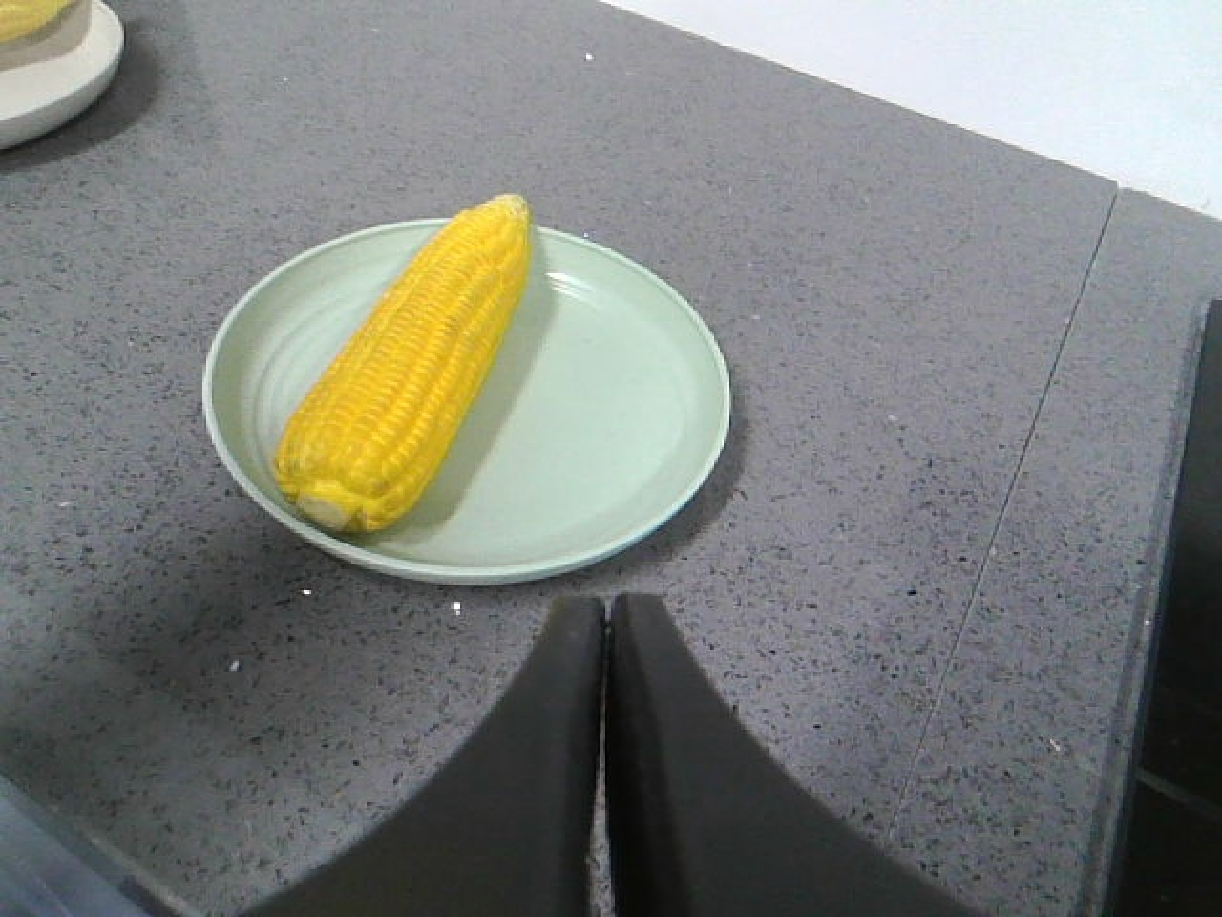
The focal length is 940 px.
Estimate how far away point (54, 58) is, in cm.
49.9
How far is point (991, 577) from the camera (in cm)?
35.2
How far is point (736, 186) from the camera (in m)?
0.52
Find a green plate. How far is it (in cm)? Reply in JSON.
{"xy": [592, 434], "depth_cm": 36.8}
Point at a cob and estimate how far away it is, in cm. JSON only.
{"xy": [367, 440], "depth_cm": 30.4}
